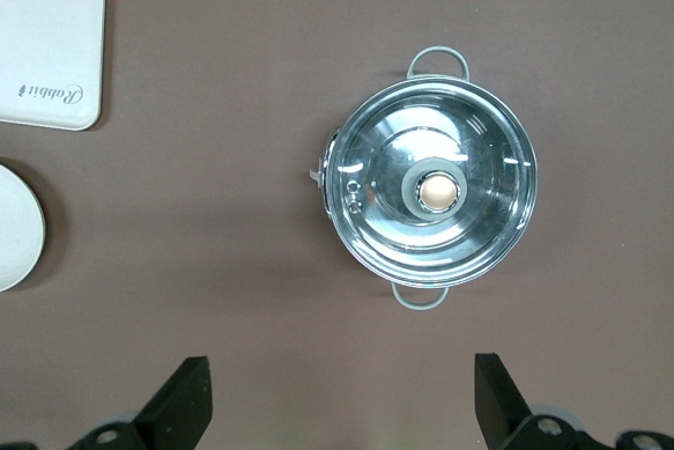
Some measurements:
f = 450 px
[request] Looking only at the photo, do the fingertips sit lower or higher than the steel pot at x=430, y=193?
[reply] Lower.
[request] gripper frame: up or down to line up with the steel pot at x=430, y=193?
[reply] Up.
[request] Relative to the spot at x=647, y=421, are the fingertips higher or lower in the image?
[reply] Higher.
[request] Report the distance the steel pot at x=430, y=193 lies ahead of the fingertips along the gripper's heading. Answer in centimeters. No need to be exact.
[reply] About 30 cm.
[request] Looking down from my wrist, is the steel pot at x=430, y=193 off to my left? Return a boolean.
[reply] False
